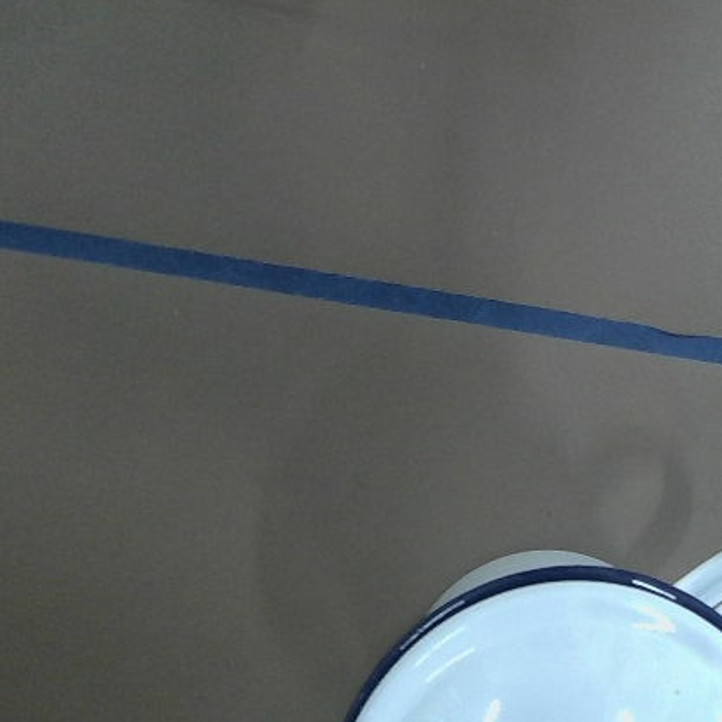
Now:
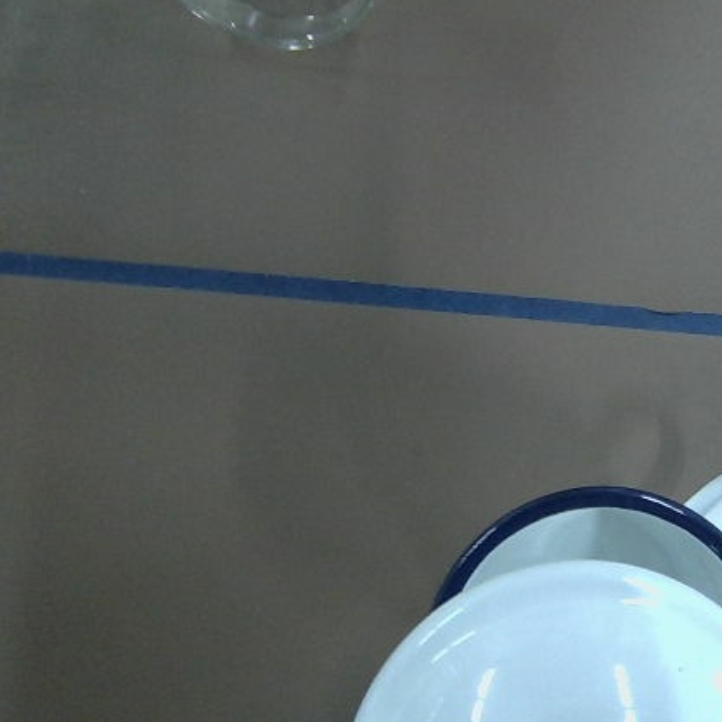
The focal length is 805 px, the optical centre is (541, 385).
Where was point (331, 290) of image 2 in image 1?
[271, 276]
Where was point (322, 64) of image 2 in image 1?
[281, 2]
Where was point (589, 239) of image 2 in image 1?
[592, 239]
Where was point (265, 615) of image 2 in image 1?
[157, 675]
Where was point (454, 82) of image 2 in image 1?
[442, 35]
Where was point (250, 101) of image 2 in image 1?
[190, 38]
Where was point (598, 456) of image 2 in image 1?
[584, 504]
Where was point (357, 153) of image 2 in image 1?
[317, 111]
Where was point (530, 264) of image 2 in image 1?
[518, 263]
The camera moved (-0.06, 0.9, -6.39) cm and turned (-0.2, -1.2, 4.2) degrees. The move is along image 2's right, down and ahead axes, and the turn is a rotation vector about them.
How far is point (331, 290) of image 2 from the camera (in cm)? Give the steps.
Match in image 1: (271, 276)
Lens distortion: small
Without the rotation = (271, 276) rotated by (0.2, 1.2, -4.2) degrees = (282, 293)
Parallax in x = 282 − 331 = -49 px
Pixels from centre = 282 − 541 = -259 px
Depth = (focal length × move right − pixels from centre × move ahead) ÷ parallax = (805 × (-0.06) − (-259) × (-6.39)) ÷ (-49) = (-48.3 − 1655.01) ÷ (-49) = -1703.31 ÷ (-49) = 34.8 cm
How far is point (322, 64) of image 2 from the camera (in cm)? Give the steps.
Match in image 1: (281, 2)
Lens distortion: small
Without the rotation = (281, 2) rotated by (0.2, 1.2, -4.2) degrees = (272, 21)
Parallax in x = 272 − 322 = -50 px
Pixels from centre = 272 − 541 = -269 px
Depth = (focal length × move right − pixels from centre × move ahead) ÷ parallax = (805 × (-0.06) − (-269) × (-6.39)) ÷ (-50) = (-48.3 − 1718.91) ÷ (-50) = -1767.21 ÷ (-50) = 35.3 cm
